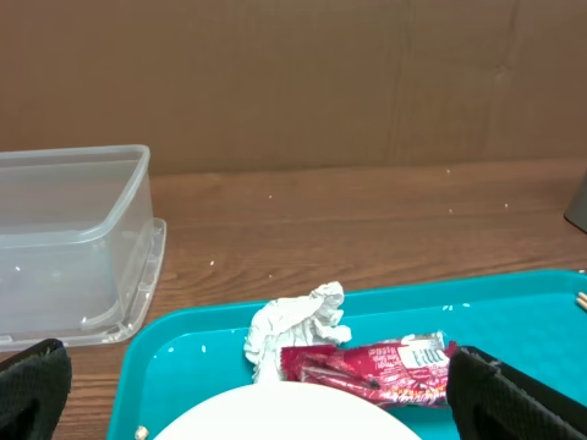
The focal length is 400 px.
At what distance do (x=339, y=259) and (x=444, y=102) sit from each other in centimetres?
32.4

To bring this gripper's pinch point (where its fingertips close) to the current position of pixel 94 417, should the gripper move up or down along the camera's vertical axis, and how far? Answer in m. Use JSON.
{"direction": "down", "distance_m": 0.100}

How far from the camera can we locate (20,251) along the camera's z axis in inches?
10.33

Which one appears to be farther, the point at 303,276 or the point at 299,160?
the point at 299,160

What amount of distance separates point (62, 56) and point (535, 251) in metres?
0.62

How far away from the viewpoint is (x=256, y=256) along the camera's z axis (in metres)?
0.42

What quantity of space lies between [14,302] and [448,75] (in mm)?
583

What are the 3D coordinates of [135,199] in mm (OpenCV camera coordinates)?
(-135, -17, 327)

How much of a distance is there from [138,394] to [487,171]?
1.830ft

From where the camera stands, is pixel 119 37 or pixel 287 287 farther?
pixel 119 37

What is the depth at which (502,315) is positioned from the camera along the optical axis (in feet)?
1.13

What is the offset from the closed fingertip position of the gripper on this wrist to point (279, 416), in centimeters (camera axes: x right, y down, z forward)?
(0.0, 8.5, 14.5)

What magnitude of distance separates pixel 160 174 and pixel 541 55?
1.870 ft

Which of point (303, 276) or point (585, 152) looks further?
point (585, 152)

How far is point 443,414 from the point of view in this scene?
0.871ft

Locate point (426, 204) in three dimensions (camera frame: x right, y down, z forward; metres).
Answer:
(0.167, -0.019, 0.521)

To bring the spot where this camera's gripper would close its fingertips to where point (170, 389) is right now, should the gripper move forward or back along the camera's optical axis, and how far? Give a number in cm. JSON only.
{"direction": "forward", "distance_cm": 18.0}

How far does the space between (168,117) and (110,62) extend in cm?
10.3

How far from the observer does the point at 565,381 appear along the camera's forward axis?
291 millimetres

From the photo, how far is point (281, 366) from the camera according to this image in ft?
0.85

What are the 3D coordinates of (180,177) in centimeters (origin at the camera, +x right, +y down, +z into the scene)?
(-17.3, -6.4, 59.4)

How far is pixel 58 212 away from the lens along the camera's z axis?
43.1cm

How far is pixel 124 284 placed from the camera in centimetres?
32.2

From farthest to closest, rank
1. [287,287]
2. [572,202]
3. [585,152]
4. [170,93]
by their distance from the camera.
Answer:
1. [585,152]
2. [170,93]
3. [572,202]
4. [287,287]

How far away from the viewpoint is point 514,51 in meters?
0.57

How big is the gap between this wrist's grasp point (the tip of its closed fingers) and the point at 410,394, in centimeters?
20.2

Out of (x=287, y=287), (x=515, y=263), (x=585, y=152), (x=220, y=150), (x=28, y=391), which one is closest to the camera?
(x=28, y=391)
